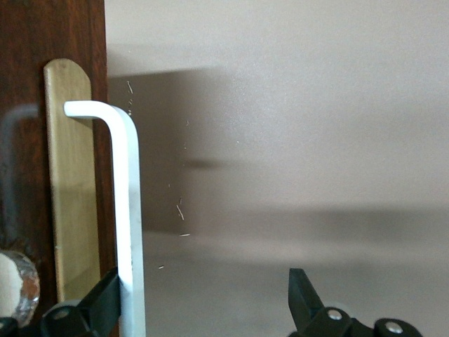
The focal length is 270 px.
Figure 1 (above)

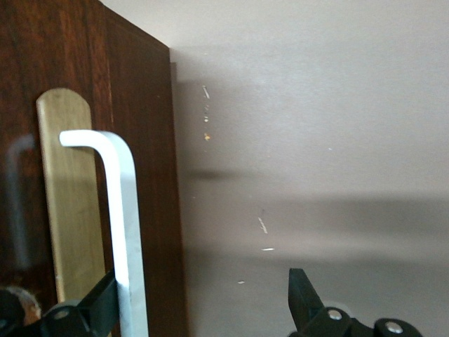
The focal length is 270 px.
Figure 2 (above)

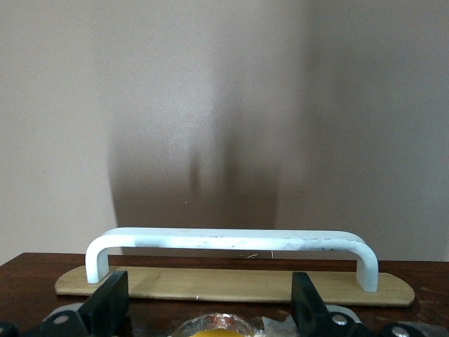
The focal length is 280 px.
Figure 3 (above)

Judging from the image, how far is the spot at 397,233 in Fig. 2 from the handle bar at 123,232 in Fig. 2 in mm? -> 222
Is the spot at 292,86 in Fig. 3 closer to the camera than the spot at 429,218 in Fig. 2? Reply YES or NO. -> NO
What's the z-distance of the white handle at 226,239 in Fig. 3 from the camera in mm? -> 153
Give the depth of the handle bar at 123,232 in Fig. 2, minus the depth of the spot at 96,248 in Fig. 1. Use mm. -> -25
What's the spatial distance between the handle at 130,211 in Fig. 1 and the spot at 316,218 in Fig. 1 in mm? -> 188
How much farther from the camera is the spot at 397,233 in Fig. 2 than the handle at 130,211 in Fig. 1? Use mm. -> 103
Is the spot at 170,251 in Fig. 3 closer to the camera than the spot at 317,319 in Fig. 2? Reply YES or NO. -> NO
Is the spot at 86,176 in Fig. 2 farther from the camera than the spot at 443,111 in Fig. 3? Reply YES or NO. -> NO
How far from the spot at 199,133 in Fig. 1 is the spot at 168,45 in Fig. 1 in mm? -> 96
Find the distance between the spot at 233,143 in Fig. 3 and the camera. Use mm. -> 283
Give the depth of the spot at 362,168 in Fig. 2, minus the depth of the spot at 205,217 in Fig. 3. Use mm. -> -73
